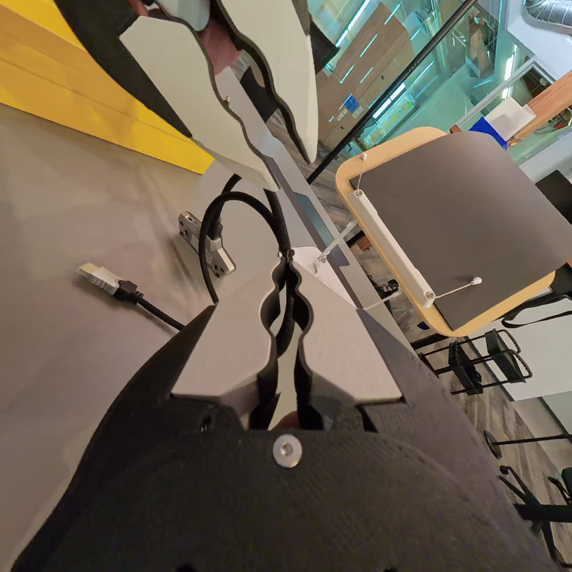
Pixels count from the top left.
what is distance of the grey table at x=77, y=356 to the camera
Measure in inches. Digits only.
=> 7.9
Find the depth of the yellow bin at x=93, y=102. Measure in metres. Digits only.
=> 0.292
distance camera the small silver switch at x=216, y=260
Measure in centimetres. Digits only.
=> 32.8
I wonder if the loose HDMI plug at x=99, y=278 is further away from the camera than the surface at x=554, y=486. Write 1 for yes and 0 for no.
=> 0
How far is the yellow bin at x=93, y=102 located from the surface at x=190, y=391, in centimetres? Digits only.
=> 39.9
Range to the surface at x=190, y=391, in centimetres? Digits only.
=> 6.5
